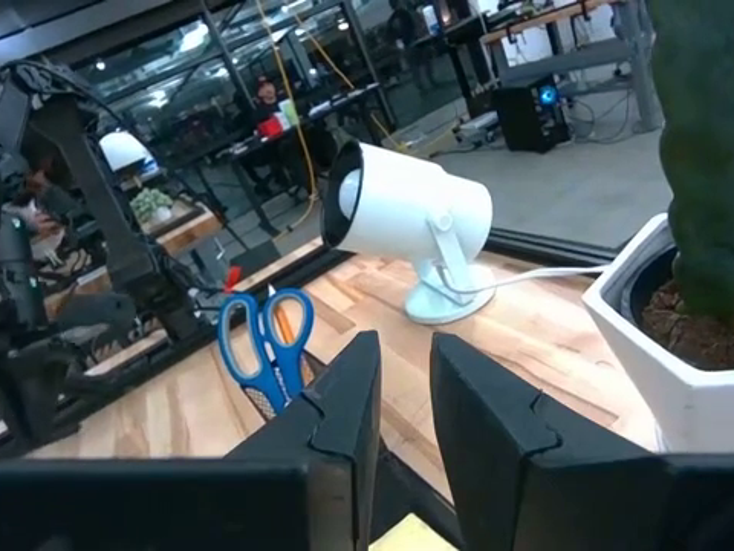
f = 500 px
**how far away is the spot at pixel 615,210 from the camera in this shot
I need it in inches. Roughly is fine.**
Approximately 92 inches.

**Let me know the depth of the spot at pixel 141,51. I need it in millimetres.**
Its depth is about 4020 millimetres.

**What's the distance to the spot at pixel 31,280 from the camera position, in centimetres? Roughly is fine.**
It's about 43 centimetres away.

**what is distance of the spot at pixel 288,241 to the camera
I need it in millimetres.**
3632 millimetres or so.

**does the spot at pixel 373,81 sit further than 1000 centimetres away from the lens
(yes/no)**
no

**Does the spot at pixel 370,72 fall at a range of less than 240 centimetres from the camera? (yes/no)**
no

